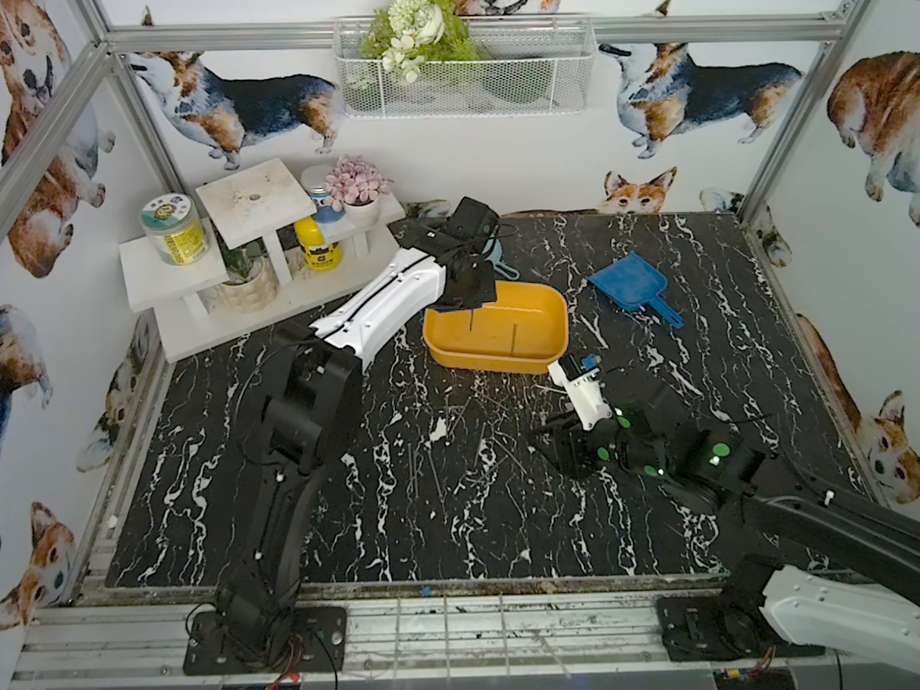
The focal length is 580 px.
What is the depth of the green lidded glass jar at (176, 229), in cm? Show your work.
Edge pixels: (156, 194), (195, 264)
True size: about 12.5 cm
Apparent size = sqrt((195 - 156)^2 + (264 - 194)^2) = 80 px
Distance from the camera = focal length * true size / apparent size = 580 * 12.5 / 80 = 90.6 cm
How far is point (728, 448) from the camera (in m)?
0.585
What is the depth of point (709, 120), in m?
1.105
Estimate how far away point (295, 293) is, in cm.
110.6
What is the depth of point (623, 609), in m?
0.787
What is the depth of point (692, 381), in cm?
99.7
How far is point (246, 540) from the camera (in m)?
0.634
